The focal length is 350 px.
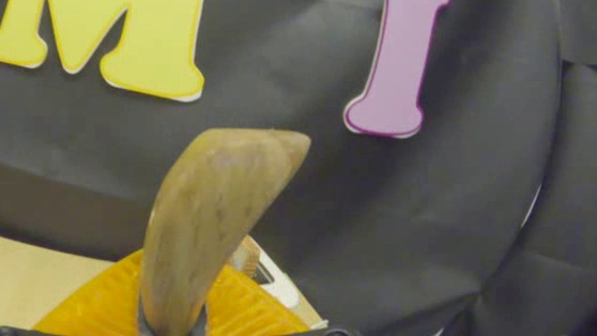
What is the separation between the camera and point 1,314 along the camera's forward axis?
1.020 feet

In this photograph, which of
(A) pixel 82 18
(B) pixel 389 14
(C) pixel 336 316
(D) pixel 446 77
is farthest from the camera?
(C) pixel 336 316

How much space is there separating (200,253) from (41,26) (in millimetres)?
506

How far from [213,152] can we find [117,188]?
0.456m

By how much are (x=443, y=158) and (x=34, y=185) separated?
2.282 ft

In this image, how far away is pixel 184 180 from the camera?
0.081 metres

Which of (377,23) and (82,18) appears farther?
(377,23)

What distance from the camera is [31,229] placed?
465mm

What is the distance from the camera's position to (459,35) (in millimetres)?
543

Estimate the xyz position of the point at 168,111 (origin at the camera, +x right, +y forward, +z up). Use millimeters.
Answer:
(-175, 452, 88)

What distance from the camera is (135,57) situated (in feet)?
1.368

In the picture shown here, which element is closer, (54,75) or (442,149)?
(54,75)

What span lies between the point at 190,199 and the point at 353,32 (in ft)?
1.547

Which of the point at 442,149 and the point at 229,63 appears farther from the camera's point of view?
the point at 442,149

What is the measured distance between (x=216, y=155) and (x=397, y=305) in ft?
2.432

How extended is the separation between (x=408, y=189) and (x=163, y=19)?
1.679ft

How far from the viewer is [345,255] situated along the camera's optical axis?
65.0 cm

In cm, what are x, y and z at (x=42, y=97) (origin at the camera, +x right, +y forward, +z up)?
(-35.7, 39.4, 11.0)

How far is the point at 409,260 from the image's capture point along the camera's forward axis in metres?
0.671

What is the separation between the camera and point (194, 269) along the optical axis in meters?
0.084

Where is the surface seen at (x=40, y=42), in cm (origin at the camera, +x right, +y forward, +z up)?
(-35.7, 37.2, 20.4)

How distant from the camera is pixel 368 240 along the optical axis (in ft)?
2.111

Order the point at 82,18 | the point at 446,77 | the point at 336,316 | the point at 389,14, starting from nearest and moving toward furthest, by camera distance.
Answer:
the point at 82,18
the point at 389,14
the point at 446,77
the point at 336,316
